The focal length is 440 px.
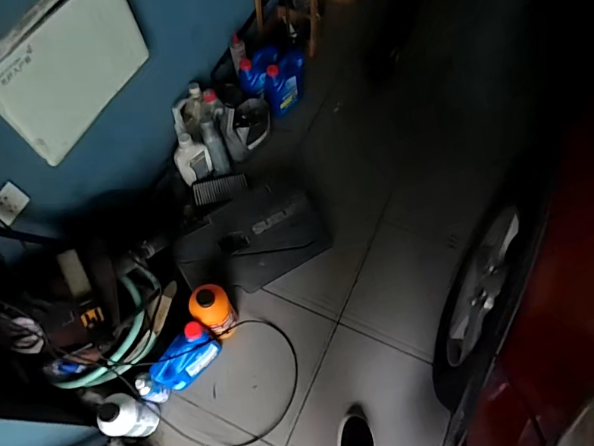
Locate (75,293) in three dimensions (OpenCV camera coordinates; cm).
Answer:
(-53.6, 16.9, 106.8)

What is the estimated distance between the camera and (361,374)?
4.358ft

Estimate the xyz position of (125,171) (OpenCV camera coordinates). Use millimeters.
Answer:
(-510, -154, 1312)

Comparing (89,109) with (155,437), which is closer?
(89,109)

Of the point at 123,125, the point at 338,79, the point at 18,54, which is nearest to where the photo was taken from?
the point at 18,54

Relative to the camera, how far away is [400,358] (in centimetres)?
130.8

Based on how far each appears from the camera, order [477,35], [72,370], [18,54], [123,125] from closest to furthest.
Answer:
[18,54] → [72,370] → [123,125] → [477,35]

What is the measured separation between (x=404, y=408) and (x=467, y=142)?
151.5 cm

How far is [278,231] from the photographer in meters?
1.414

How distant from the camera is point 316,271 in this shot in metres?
1.410

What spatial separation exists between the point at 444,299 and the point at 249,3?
1270mm

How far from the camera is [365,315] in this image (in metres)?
1.370

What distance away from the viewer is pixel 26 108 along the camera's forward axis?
0.966 meters

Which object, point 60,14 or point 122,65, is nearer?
point 60,14

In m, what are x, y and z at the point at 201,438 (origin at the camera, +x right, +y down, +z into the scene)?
(-0.273, 0.616, 1.267)

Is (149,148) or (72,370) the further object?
(149,148)

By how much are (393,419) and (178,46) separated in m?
1.277

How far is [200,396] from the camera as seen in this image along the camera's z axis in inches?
51.44

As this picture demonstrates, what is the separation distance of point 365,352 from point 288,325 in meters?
0.249

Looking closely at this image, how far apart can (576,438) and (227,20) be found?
1541 millimetres

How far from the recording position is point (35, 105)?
0.980 meters

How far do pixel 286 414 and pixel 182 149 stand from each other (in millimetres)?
889

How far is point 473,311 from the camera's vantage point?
1109mm
